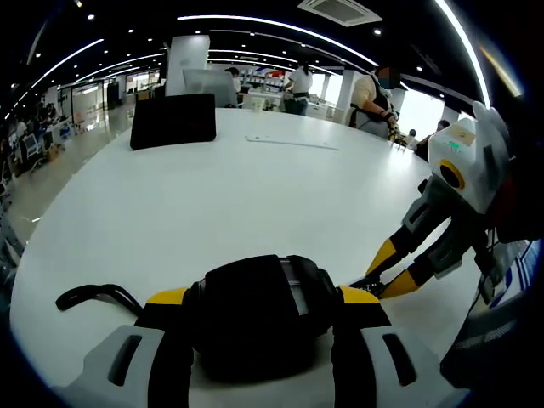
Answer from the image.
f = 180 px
From the lens, the black tape measure case located at (259, 314) is about 0.06 metres away.
In terms of distance to the camera, between the point at (313, 137) and the point at (238, 201) the larger belongs to the point at (313, 137).
From where the picture was taken, the point at (297, 221) is about 0.24 metres away.
Of the point at (392, 269) and the point at (322, 141), nearest the camera position is the point at (392, 269).
The depth at the point at (186, 161) is 0.32 metres.
The depth at the point at (338, 78) is 4.56 metres.
The 3D distance between the black tape measure case located at (259, 314) and the point at (392, 269) comes to 0.21 metres.
